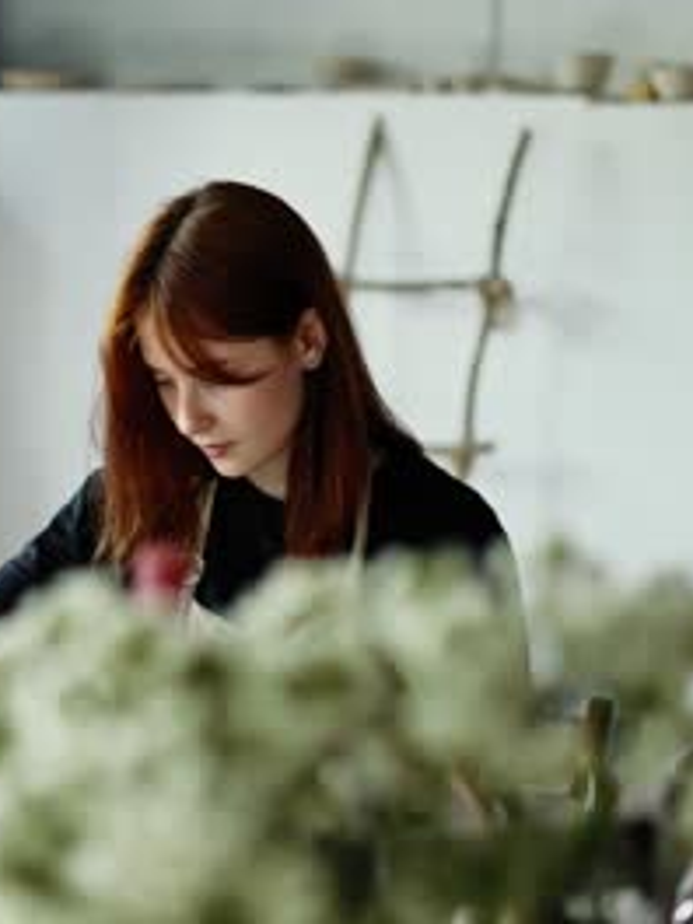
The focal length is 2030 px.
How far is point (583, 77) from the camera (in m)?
3.57
